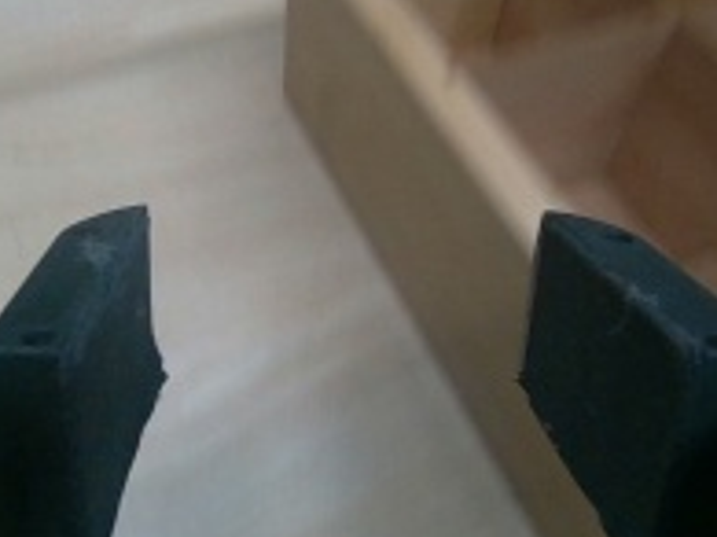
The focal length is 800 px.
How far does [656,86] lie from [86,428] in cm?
20.3

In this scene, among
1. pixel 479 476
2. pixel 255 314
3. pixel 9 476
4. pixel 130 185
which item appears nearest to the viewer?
pixel 9 476

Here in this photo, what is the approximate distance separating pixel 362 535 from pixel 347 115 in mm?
118

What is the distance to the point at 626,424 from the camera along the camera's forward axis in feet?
0.283

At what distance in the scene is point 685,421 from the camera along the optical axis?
7.8 cm

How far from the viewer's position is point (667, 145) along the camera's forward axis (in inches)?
9.33

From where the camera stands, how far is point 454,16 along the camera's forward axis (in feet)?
0.918

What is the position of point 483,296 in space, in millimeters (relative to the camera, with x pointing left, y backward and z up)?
(-29, -195, -6)

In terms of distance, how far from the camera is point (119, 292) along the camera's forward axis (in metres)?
0.087

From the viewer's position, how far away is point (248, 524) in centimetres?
20.2

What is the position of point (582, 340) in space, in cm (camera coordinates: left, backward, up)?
(-2.5, -9.5, -0.8)

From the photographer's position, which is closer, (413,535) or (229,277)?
(413,535)

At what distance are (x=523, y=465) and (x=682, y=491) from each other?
12.8 cm

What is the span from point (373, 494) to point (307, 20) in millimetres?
141

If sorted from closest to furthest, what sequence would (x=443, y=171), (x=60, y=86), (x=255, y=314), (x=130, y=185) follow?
1. (x=443, y=171)
2. (x=255, y=314)
3. (x=130, y=185)
4. (x=60, y=86)

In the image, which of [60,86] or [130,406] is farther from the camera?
[60,86]

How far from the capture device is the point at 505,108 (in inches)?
8.67

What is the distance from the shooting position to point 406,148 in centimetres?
20.8

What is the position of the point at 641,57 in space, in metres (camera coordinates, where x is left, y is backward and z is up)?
(-0.076, -0.226, 0.058)

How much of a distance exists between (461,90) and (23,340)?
0.141 meters

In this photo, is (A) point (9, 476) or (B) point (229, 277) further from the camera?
(B) point (229, 277)

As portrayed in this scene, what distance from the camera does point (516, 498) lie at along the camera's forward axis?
8.39 inches
